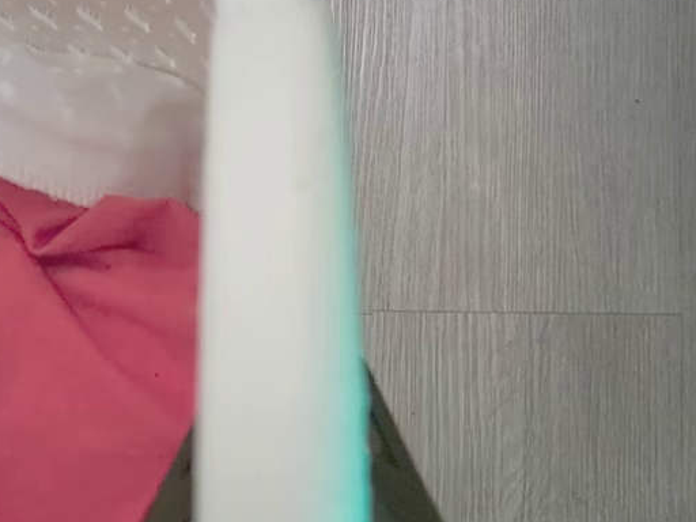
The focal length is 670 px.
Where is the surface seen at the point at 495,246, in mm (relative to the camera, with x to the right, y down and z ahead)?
(85, -8, 401)

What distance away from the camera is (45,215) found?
17.0cm

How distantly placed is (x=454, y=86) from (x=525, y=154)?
59 mm

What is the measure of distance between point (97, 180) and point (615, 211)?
313 millimetres

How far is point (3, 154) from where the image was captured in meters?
0.166

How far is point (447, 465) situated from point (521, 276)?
11.7cm

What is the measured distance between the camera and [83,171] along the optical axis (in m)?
0.171

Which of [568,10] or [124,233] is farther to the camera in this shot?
[568,10]

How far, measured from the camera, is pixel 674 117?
397 mm

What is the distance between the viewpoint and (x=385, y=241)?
404 millimetres

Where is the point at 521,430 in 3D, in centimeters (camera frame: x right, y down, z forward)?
(9.7, 9.6, 39.0)

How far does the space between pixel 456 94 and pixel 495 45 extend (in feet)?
0.126

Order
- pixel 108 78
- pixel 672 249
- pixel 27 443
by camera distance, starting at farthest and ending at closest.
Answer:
pixel 672 249
pixel 108 78
pixel 27 443

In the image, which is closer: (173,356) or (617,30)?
(173,356)

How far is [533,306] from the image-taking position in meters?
0.395

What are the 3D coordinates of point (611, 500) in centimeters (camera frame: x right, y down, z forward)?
(14.5, 13.3, 38.4)

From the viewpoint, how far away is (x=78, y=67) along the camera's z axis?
6.90 inches

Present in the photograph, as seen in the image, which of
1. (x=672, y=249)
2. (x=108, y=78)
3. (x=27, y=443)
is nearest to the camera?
(x=27, y=443)

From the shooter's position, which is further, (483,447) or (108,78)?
(483,447)

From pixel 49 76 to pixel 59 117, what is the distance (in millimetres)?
12

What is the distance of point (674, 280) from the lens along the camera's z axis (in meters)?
0.389

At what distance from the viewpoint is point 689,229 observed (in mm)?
390

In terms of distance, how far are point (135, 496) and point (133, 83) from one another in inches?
4.23
